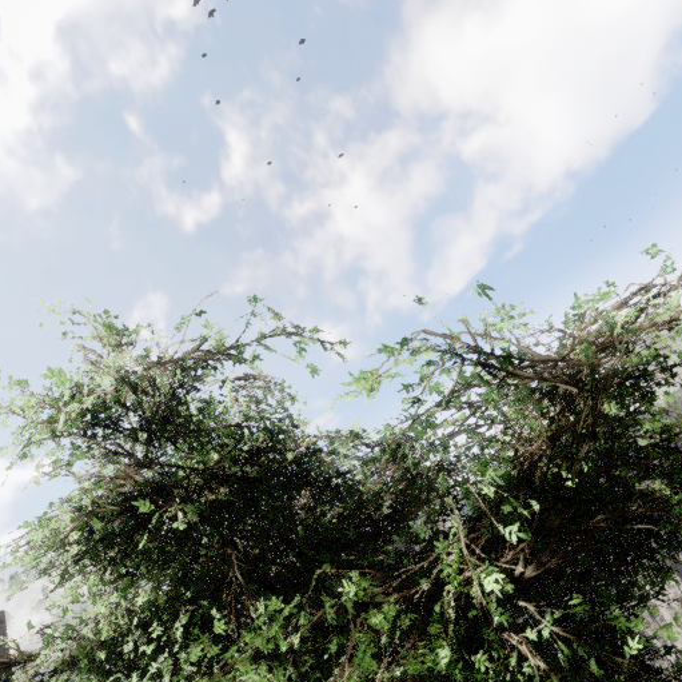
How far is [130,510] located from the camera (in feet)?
11.8

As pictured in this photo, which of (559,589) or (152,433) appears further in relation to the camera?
(559,589)

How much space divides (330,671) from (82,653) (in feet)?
8.95

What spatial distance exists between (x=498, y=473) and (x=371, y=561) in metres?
1.37

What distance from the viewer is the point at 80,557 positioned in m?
3.38

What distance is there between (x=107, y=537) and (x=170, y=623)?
1.63 m

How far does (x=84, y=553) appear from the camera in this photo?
134 inches

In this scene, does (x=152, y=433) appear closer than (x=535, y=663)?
No

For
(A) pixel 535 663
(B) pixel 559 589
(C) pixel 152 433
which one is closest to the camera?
(A) pixel 535 663

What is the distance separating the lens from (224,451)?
3949mm

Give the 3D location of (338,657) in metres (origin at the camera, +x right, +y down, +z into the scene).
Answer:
(-0.04, 3.37, 4.37)

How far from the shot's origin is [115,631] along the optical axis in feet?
15.0

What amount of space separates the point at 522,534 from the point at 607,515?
105cm

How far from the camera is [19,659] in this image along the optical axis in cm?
472

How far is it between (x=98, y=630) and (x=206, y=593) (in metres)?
1.58

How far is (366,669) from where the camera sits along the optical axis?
7.72 ft

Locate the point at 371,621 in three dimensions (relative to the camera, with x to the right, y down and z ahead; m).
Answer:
(0.14, 1.39, 2.05)

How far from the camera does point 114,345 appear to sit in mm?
3033

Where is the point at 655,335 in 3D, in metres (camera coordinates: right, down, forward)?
(2.46, -0.02, 3.52)

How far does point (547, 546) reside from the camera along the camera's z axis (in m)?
3.06

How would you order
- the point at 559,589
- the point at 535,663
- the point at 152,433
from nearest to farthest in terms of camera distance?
the point at 535,663
the point at 152,433
the point at 559,589

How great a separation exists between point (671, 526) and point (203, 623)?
4873 mm

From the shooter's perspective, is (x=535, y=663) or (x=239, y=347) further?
(x=239, y=347)
